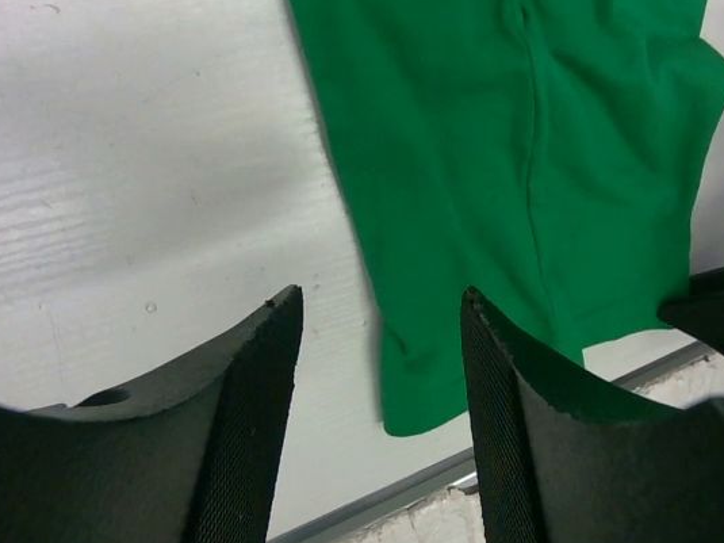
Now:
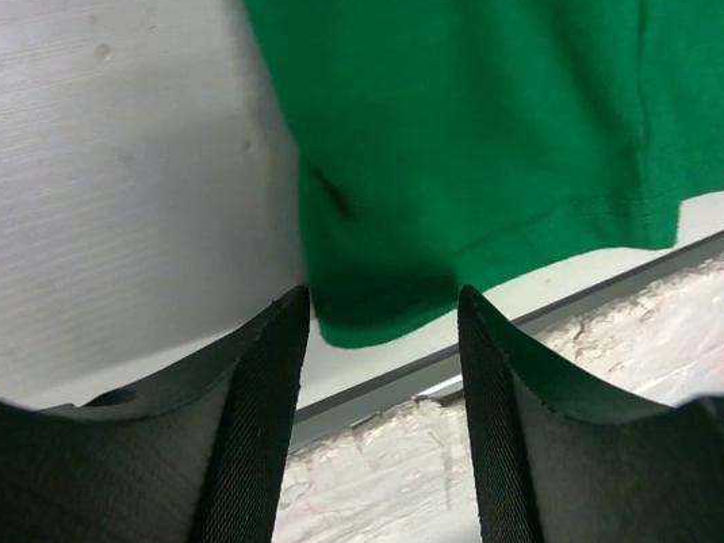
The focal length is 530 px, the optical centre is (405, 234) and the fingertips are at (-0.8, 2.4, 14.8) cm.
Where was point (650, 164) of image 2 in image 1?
[557, 324]
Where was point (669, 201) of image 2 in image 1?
[574, 347]
